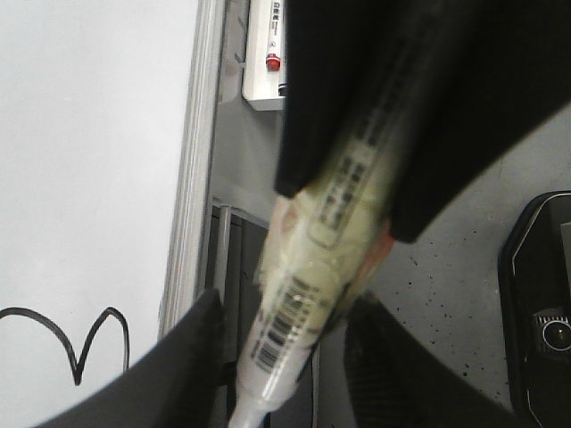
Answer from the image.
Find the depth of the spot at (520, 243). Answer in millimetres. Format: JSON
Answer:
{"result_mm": 855}
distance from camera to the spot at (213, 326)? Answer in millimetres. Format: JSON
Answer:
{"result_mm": 95}
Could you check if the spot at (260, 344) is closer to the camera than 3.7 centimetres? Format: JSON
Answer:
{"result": false}
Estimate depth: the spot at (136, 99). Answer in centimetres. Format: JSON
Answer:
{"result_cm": 26.0}
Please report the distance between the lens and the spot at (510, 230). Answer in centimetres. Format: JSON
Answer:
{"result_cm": 96.0}
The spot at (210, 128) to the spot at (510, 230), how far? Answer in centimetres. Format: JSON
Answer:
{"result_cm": 87.0}
